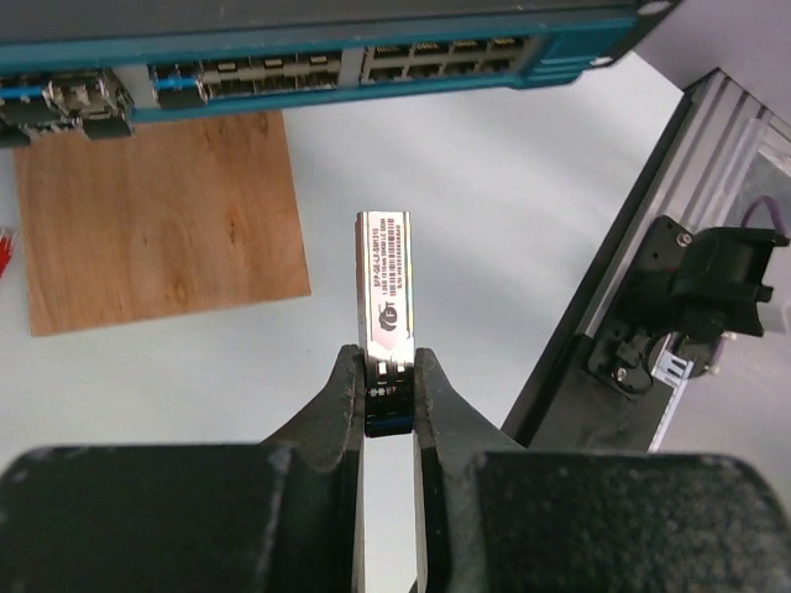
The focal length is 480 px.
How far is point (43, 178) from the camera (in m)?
0.389
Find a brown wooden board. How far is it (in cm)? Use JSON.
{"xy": [174, 219], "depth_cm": 40.5}
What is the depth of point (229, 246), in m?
0.413
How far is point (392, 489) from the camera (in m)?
0.430
